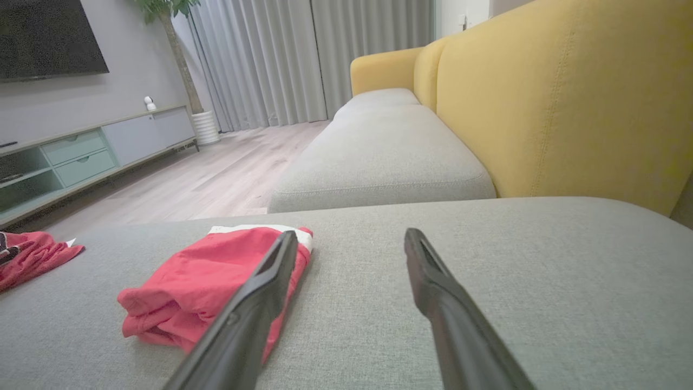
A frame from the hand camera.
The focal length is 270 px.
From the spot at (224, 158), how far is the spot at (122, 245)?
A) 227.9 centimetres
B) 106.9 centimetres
A
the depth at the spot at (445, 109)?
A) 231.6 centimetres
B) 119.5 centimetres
B
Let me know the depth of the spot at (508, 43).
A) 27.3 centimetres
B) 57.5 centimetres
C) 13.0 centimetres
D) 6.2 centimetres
B
